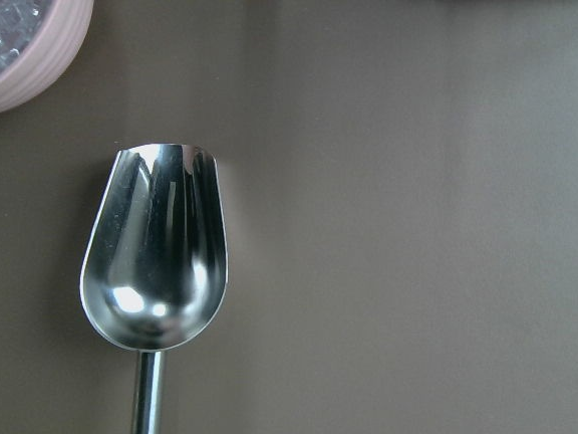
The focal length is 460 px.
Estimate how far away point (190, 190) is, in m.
0.33
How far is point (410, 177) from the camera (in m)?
0.35
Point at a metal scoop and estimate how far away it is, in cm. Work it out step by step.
Position in the image: (156, 268)
Edge pixels: (80, 292), (205, 325)
Size in pixels = sqrt((205 - 80)**2 + (325 - 292)**2) = 129 px
Actual size ~ 8.6 cm
Distance = focal length * actual size / size in pixels = 460 * 8.6 / 129 = 30.7 cm
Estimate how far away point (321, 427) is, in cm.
35.2
